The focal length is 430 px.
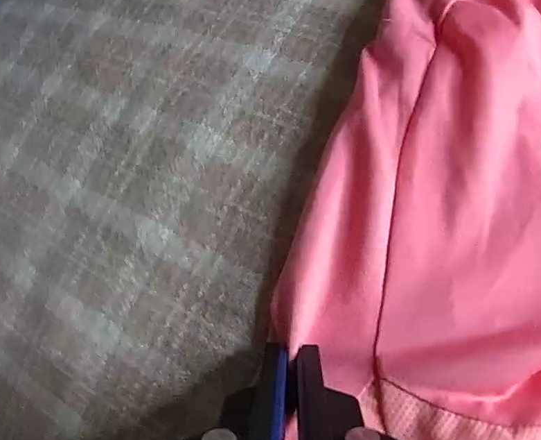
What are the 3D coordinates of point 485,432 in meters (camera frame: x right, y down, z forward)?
(0.060, 0.059, 0.098)

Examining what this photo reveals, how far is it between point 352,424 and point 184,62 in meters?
0.143

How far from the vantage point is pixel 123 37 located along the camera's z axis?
0.566 ft

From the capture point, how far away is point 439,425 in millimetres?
102

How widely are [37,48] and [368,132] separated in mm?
171

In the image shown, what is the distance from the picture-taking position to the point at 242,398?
9.3cm

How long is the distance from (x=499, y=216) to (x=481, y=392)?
5.3 cm

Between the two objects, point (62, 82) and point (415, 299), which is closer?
point (415, 299)

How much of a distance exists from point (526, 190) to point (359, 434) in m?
0.093

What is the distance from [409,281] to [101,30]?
0.563 ft

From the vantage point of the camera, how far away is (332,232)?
122 mm

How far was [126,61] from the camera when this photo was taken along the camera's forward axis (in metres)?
0.168

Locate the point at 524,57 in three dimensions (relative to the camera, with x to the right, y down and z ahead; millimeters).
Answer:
(90, -60, 127)

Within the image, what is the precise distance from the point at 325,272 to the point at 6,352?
128 mm

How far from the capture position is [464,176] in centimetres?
12.0

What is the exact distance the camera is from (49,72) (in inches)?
6.93

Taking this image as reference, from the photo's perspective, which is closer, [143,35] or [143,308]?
[143,308]

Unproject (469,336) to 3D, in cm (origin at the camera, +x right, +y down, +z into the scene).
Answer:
(5.6, 3.2, 10.8)

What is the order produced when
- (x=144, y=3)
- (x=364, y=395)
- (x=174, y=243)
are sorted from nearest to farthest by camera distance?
(x=364, y=395)
(x=174, y=243)
(x=144, y=3)

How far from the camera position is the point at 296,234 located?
0.409ft

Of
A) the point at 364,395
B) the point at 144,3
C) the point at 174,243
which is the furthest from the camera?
the point at 144,3

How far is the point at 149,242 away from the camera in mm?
142

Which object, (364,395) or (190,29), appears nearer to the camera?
(364,395)
